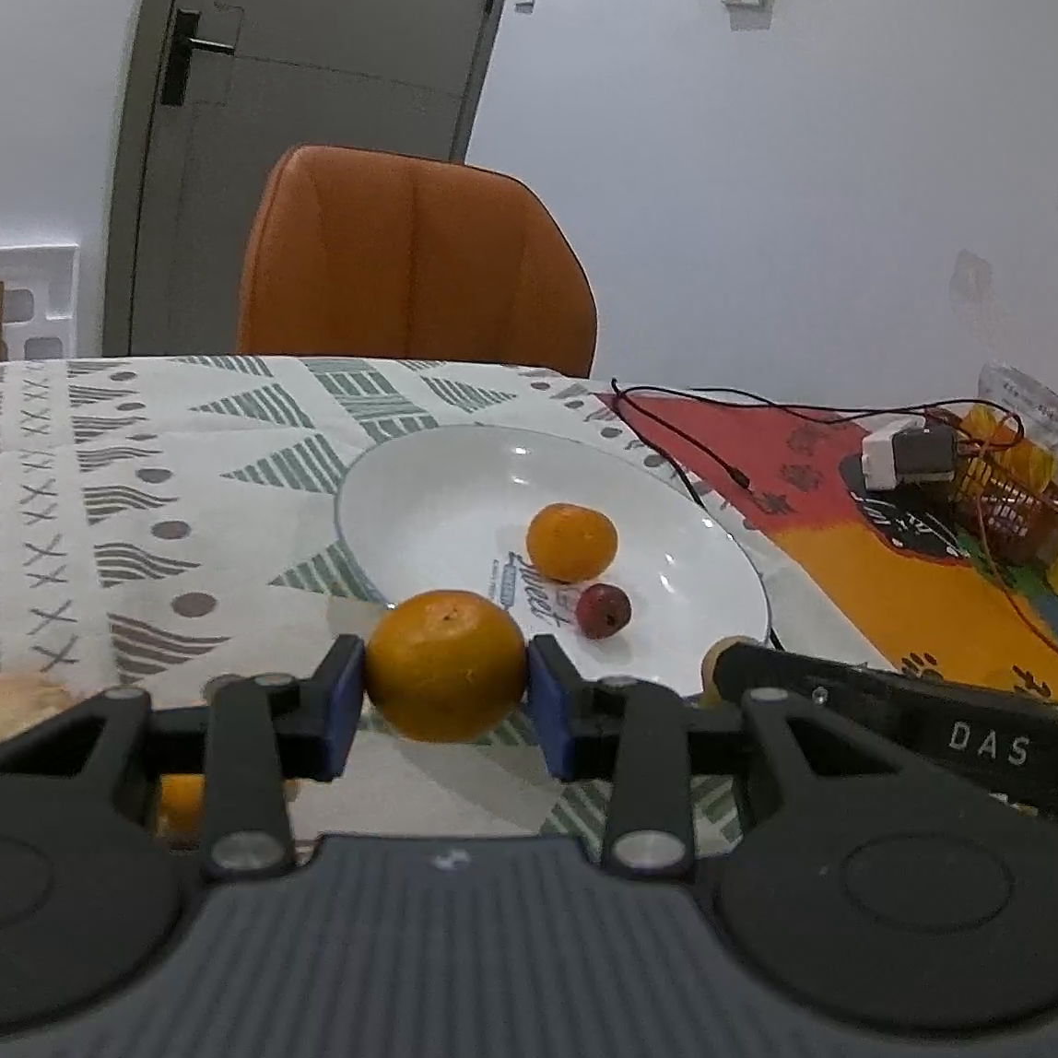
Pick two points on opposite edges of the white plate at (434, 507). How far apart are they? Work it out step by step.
True size ≈ 20.7 cm
Opposite edges: (349, 469), (767, 631)
Size in the image = sqrt((767 - 349)^2 + (631 - 469)^2) = 448 px
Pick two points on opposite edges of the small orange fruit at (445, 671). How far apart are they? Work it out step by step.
True size ≈ 3.2 cm
Opposite edges: (445, 590), (445, 741)
Size in the image = 741 - 590 = 151 px
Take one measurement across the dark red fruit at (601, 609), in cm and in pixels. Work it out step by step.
True size ≈ 2.5 cm
Opposite edges: (576, 622), (626, 597)
Size in the image = sqrt((626 - 576)^2 + (622 - 597)^2) = 56 px
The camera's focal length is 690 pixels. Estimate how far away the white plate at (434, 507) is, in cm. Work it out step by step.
Depth = focal length * true size / size in the image = 690 * 20.7 / 448 = 31.9 cm
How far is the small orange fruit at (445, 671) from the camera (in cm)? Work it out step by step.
Depth = focal length * true size / size in the image = 690 * 3.2 / 151 = 14.6 cm
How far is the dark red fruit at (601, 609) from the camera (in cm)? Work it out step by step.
Depth = focal length * true size / size in the image = 690 * 2.5 / 56 = 30.8 cm
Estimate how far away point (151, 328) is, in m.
1.57
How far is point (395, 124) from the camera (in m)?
1.57
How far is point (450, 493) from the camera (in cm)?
35.8
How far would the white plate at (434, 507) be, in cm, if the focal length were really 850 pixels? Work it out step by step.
Depth = focal length * true size / size in the image = 850 * 20.7 / 448 = 39.3 cm
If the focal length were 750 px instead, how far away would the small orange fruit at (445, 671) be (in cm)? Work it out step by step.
Depth = focal length * true size / size in the image = 750 * 3.2 / 151 = 15.9 cm
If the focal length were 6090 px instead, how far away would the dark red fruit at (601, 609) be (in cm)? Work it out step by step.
Depth = focal length * true size / size in the image = 6090 * 2.5 / 56 = 271.9 cm
